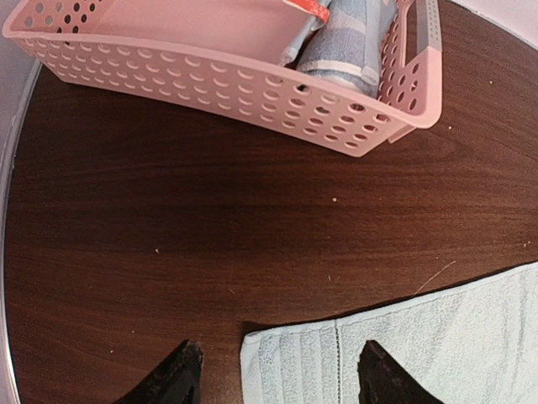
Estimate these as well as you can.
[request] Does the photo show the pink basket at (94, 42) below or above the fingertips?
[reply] The pink basket at (94, 42) appears above the fingertips in the photo.
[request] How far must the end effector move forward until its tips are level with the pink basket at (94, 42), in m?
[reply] The pink basket at (94, 42) is 0.074 m ahead.
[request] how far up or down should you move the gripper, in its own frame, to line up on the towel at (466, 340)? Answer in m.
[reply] Move 0.102 m down.
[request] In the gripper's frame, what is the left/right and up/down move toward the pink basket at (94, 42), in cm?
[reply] Shift 9.9 cm left and 12.2 cm up.
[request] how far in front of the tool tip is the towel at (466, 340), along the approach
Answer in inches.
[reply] Approx. 2.8 in.
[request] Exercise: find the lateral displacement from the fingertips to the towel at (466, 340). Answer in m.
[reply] I'd say 0.170 m right.
